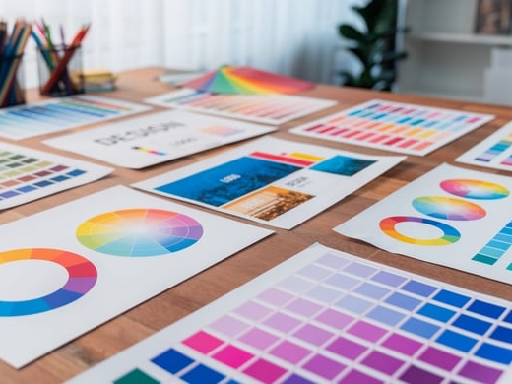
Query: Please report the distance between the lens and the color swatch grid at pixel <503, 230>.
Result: 0.879 m
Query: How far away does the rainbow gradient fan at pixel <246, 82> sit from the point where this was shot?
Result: 1.629 m
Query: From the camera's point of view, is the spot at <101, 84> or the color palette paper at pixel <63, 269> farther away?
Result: The spot at <101, 84>
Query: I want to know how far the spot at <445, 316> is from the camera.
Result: 0.719 m
